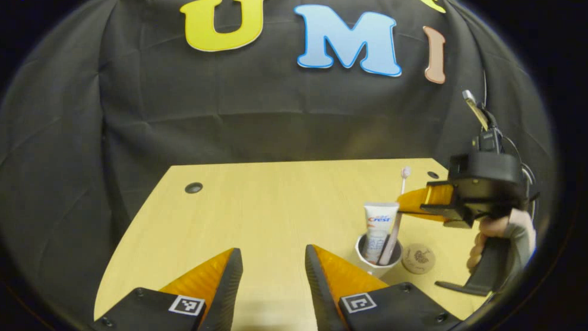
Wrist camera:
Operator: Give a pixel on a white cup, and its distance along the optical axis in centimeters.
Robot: (367,261), 25.0 cm
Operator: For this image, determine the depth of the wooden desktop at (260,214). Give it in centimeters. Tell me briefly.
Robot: Around 46.0 cm.
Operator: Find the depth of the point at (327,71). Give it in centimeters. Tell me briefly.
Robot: Approximately 57.1 cm.
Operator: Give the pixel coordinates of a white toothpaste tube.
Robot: (381,223)
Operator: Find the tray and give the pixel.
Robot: The camera can't see the tray from here.
